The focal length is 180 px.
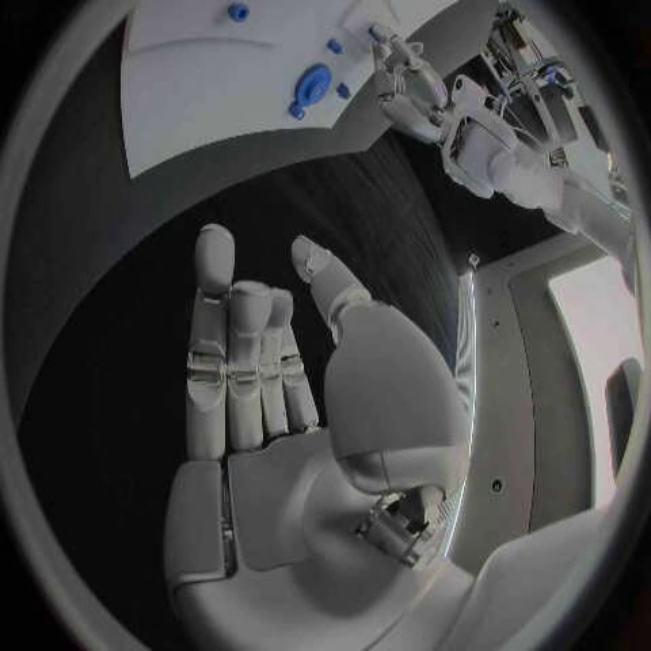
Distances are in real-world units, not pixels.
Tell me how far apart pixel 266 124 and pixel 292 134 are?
9.5 cm

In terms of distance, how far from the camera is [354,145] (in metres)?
0.520

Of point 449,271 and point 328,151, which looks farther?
point 449,271

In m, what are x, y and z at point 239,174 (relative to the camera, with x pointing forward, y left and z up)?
(0.264, 0.142, 0.214)

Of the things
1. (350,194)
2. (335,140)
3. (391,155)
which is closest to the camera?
(335,140)

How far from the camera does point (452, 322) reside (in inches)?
67.66

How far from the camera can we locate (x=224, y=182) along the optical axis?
24.9 centimetres

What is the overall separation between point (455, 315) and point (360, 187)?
1.624m

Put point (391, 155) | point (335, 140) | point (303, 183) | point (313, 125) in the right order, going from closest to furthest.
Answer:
point (313, 125), point (335, 140), point (303, 183), point (391, 155)

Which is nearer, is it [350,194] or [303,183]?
[303,183]

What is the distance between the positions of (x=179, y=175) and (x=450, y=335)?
6.960ft

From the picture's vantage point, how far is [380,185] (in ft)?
4.463

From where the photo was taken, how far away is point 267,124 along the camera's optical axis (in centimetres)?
20.0

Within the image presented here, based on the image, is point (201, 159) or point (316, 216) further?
point (316, 216)

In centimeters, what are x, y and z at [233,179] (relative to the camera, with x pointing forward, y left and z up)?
(26.5, 15.2, 20.6)

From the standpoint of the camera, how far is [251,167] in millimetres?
275

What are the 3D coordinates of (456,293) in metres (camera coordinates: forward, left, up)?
(2.044, -1.835, 0.335)

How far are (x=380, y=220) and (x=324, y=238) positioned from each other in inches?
23.65

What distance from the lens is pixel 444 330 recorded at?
4.980 feet

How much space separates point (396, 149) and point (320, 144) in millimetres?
2481

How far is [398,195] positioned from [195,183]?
1840 millimetres

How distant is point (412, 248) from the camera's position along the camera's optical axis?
1440 millimetres

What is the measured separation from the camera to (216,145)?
0.571 ft
